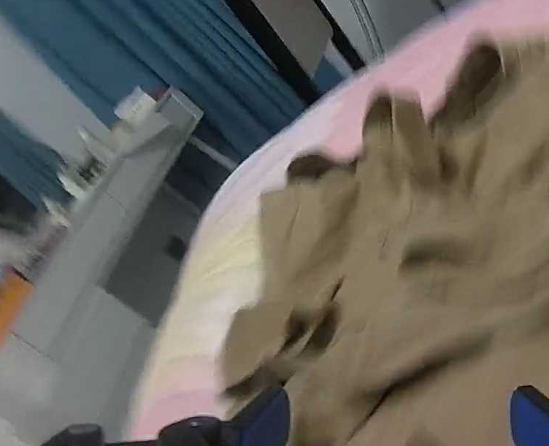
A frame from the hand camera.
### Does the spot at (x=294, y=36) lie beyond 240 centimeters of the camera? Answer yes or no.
no

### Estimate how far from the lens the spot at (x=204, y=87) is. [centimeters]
213.3

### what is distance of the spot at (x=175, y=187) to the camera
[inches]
89.8

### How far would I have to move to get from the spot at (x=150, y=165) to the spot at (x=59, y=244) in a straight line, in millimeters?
511

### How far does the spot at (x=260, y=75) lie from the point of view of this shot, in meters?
2.037

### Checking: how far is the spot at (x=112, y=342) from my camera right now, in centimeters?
130.8

